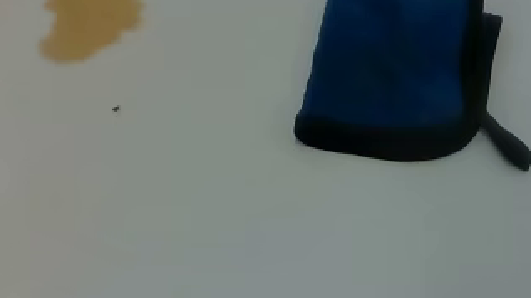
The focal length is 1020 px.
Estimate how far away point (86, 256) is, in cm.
54.6
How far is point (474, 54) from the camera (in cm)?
59.4
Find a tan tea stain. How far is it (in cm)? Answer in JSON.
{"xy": [89, 12], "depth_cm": 63.8}
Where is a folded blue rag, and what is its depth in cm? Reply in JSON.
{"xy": [394, 71], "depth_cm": 58.5}
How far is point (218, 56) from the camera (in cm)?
61.8
